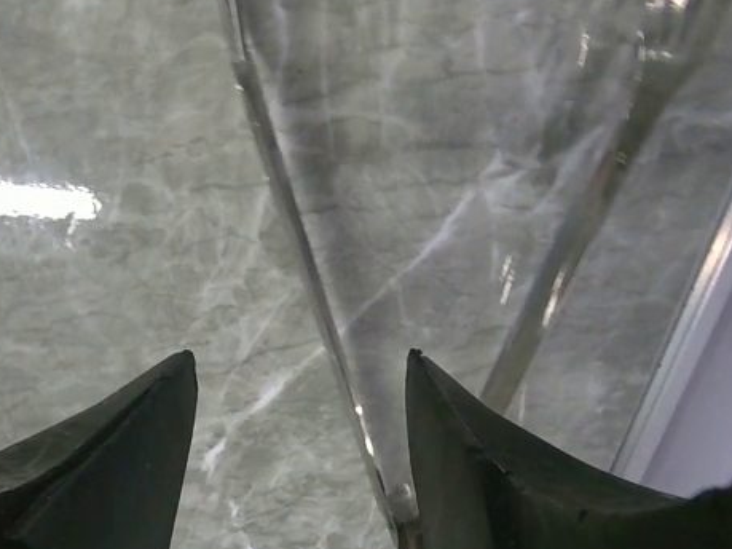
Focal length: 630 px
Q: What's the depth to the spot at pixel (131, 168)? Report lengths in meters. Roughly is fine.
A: 0.20
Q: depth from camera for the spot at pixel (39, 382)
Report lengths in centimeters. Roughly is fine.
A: 24
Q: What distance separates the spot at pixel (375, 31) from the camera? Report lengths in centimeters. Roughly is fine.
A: 19
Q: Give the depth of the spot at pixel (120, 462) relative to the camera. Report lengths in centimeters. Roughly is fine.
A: 9
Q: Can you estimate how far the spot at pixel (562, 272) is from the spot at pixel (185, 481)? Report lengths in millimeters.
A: 180
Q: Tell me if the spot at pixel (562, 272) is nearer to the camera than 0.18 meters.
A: no
